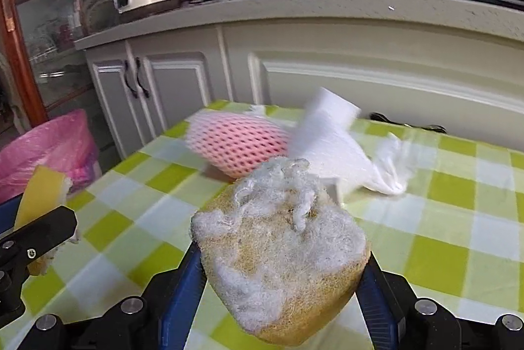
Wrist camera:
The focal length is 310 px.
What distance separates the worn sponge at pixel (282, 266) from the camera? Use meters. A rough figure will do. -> 0.10 meters
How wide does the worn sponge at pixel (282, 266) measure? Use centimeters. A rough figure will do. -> 5 centimeters
